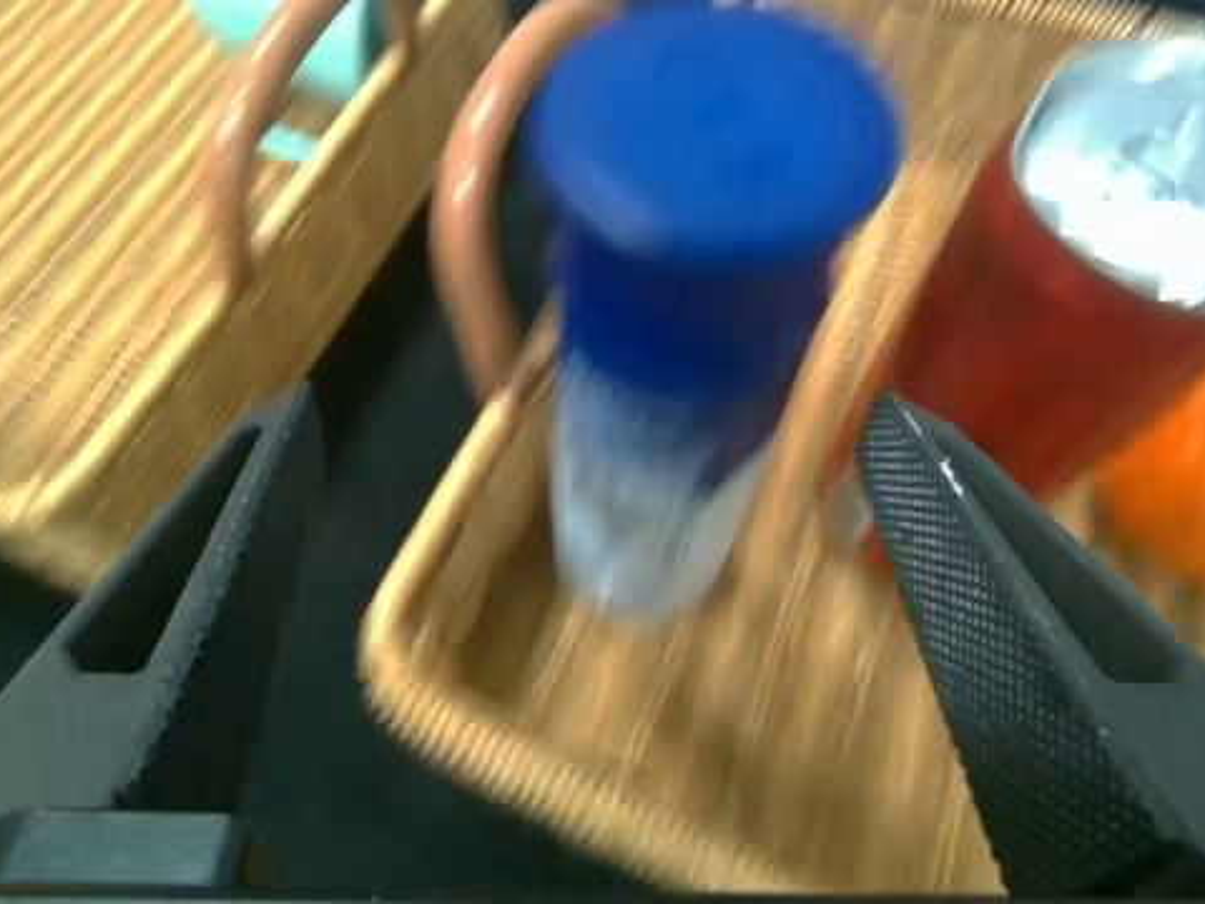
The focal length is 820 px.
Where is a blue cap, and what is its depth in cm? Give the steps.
Pixel: (714, 139)
Opposite edges: (533, 108), (896, 165)
Size in the image = √((896 − 533)² + (165 − 108)²) = 367 px
True size ≈ 5.1 cm
Depth = focal length × true size ÷ size in the image = 820 × 5.1 ÷ 367 = 11.4 cm
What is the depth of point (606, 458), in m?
0.162
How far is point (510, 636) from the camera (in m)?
0.259
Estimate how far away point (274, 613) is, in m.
0.109
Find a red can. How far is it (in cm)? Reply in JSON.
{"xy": [1138, 242], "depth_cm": 12.8}
